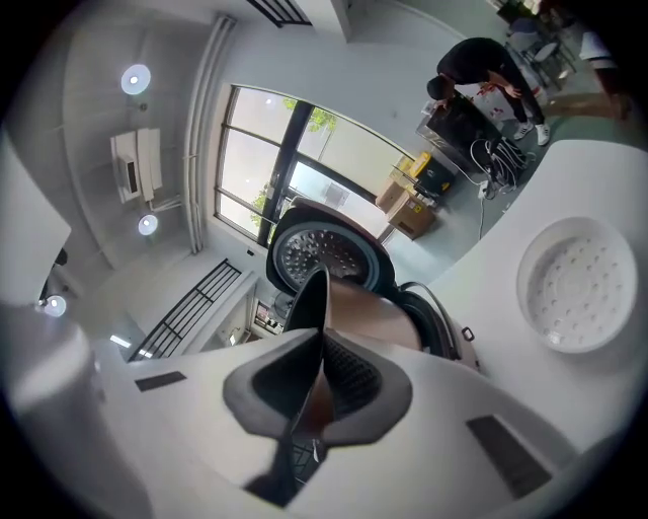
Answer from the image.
**Range to point [343, 138]?**
2.22 metres.

**camera to point [285, 148] distance pls**
2.52 metres.

**What's the as-the-crow-flies distance from point [305, 169] to point [285, 148]?**
0.58 metres.

**Point [248, 245] is how far from point [312, 150]?**
2.88 metres.

